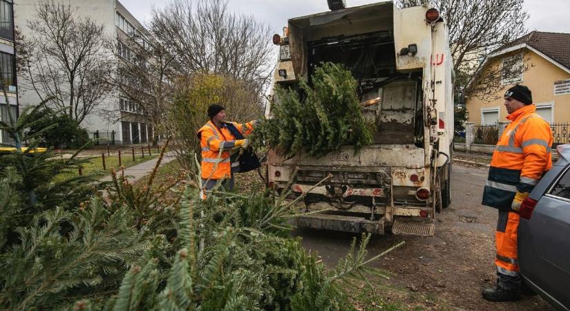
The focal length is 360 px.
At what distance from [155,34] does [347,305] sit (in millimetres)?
20745

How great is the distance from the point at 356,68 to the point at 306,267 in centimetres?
475

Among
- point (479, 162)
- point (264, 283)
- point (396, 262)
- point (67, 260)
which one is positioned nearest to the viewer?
point (67, 260)

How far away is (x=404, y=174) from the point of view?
14.8 ft

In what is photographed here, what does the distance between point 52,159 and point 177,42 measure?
18928 millimetres

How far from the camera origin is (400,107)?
5.89 meters

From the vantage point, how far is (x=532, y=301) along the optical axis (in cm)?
330

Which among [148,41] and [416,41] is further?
[148,41]

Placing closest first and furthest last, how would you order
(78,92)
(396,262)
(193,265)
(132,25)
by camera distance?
(193,265) → (396,262) → (78,92) → (132,25)

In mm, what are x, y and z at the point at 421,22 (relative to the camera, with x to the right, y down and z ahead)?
(1866, -1815, 4945)

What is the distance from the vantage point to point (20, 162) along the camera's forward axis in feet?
6.46

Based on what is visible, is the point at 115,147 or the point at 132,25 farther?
the point at 132,25

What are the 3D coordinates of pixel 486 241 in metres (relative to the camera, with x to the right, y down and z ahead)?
(2.77, 1.18, 4.97)

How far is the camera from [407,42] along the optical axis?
4984 mm

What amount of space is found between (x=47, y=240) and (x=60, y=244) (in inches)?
1.8

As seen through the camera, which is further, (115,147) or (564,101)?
(115,147)

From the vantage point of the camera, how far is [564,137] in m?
16.3

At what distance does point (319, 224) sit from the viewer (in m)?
4.66

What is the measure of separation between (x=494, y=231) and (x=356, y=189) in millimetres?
2383

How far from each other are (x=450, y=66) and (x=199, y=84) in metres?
5.32

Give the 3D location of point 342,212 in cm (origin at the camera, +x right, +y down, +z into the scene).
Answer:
(78, 78, 495)

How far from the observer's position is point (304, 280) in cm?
206

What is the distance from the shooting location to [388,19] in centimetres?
553
